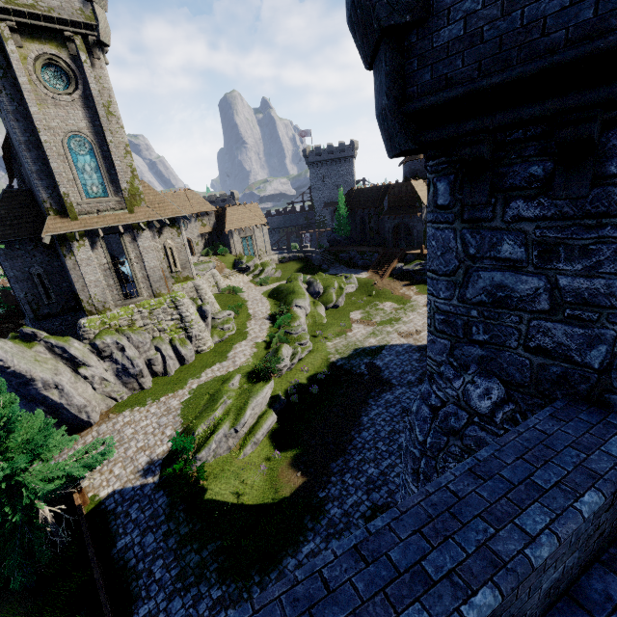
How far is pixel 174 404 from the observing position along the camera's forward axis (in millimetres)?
19438

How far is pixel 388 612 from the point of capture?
2.34 metres

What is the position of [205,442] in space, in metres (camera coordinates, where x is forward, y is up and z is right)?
(15.73, -6.86, -5.24)

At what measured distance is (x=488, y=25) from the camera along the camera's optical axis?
3.23m

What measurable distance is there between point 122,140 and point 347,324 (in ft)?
78.4

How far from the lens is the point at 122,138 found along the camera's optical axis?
20891mm

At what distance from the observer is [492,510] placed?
2945 mm

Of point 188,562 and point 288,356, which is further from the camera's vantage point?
point 288,356

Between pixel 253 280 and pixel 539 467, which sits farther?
pixel 253 280

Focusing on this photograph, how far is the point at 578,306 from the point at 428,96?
3206 mm

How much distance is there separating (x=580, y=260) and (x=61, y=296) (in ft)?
92.6

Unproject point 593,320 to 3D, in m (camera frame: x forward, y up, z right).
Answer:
(3.76, -0.15, 3.48)

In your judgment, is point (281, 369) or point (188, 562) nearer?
point (188, 562)

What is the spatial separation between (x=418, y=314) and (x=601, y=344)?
2952 centimetres

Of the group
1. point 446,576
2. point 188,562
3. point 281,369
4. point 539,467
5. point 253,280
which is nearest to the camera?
point 446,576

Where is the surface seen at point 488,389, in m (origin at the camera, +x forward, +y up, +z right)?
(4.88, -1.29, 2.84)

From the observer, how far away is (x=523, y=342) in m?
4.42

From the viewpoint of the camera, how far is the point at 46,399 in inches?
699

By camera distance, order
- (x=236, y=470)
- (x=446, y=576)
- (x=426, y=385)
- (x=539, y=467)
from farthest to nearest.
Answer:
(x=236, y=470) → (x=426, y=385) → (x=539, y=467) → (x=446, y=576)

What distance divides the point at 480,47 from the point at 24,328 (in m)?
24.7

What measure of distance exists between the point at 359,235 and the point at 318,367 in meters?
35.3

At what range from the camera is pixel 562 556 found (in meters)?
2.79

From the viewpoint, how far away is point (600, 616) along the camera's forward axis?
2910mm
